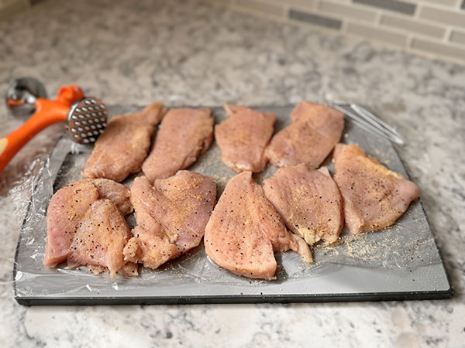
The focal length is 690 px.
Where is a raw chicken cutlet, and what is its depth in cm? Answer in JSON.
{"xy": [249, 231], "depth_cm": 72.5}
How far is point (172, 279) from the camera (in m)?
0.701
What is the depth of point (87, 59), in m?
1.026
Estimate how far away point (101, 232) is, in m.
0.717
